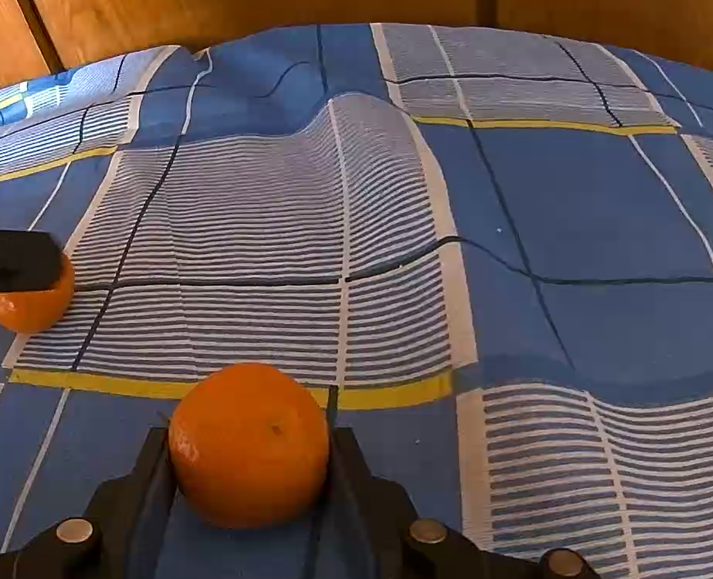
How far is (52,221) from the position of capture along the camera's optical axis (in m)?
0.214

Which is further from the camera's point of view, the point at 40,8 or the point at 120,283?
the point at 40,8

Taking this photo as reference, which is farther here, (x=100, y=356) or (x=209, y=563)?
(x=100, y=356)

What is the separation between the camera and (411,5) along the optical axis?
333 millimetres

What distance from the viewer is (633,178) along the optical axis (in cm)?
19.8

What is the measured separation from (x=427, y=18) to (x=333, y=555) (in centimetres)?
37.6

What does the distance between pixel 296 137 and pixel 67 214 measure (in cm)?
12.8

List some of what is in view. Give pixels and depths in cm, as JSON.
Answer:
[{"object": "bedspread", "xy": [608, 239], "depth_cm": 17.3}]

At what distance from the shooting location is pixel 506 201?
191 mm

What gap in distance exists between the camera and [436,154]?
21.4 cm

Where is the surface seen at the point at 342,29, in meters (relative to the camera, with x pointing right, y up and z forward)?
(-0.001, 0.185, 0.305)

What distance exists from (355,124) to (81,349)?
0.151 meters

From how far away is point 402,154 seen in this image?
0.188 meters

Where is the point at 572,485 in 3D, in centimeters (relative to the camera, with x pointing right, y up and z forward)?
(5.5, -4.5, 10.0)

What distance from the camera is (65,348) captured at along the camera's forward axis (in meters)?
0.154

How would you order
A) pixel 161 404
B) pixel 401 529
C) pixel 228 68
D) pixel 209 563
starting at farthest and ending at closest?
1. pixel 228 68
2. pixel 161 404
3. pixel 209 563
4. pixel 401 529

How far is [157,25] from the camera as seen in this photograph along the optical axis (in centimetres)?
33.1
